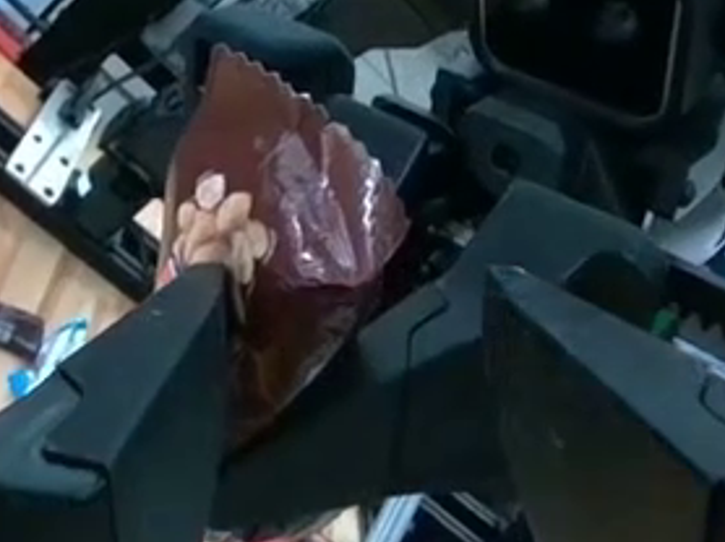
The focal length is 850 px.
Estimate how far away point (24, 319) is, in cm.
58.8
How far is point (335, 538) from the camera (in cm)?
69.6
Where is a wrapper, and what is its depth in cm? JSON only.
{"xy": [282, 207], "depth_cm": 11.2}
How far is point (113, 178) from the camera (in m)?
0.695
